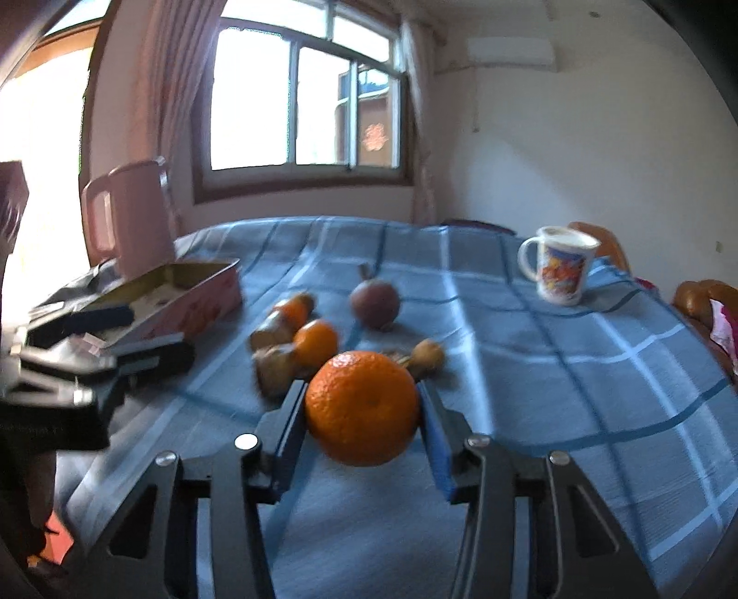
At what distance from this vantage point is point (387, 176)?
2052mm

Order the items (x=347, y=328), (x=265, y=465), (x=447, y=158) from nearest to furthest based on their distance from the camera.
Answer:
(x=265, y=465) < (x=347, y=328) < (x=447, y=158)

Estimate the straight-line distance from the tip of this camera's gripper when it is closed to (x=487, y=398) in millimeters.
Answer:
95

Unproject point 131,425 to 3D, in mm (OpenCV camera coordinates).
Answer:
(-162, 78, 139)

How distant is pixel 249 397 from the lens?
0.591 feet

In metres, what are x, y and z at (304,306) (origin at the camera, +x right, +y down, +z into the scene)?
(-0.057, -0.009, 0.281)

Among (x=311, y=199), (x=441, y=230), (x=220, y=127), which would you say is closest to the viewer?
(x=441, y=230)

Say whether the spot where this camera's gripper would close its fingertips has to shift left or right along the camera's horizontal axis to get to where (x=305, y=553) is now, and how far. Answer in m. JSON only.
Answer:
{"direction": "left", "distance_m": 0.025}

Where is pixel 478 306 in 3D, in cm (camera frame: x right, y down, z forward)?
(13.7, -1.0, 30.9)

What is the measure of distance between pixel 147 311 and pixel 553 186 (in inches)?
101.52

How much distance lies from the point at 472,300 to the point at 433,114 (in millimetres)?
2637

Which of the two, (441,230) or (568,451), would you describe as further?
(441,230)

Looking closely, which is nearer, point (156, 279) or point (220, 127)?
point (156, 279)

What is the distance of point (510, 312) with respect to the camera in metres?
0.304

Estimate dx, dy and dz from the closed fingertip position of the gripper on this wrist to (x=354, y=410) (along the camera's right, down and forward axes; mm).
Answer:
(-3, -4, -37)

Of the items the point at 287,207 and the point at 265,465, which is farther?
the point at 287,207

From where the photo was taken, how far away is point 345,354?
0.366 ft

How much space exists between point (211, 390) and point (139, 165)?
17.84 inches

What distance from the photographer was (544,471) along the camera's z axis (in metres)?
0.058

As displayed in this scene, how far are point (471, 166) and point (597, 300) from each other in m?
2.368

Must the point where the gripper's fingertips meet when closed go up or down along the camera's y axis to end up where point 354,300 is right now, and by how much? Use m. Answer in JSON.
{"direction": "up", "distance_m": 0.050}

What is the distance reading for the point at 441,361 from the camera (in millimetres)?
200

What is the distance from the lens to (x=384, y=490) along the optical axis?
122 millimetres

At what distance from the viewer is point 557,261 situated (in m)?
0.305

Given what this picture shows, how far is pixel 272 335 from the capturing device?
0.668 feet

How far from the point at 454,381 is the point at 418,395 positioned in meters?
0.102

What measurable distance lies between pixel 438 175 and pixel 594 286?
247.3 centimetres
